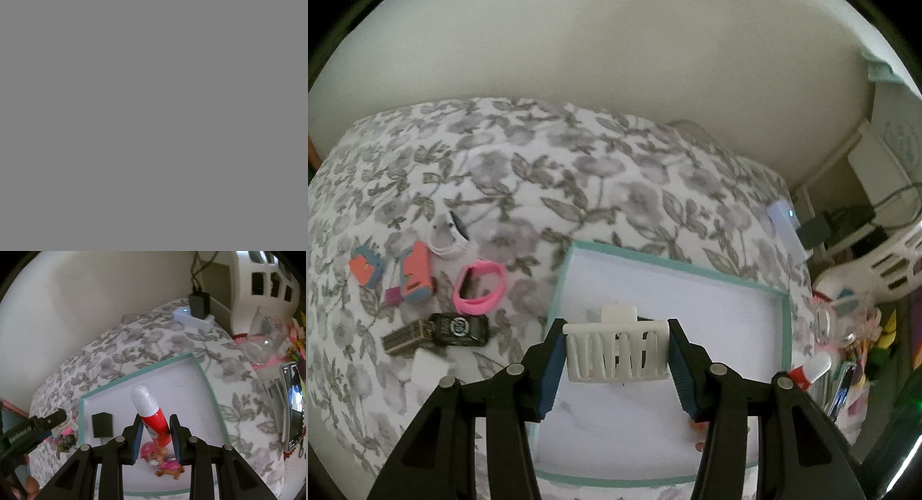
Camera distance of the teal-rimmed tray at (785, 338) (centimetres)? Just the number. 23.9
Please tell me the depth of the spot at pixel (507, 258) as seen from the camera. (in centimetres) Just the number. 23.3
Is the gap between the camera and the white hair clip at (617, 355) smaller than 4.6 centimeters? No
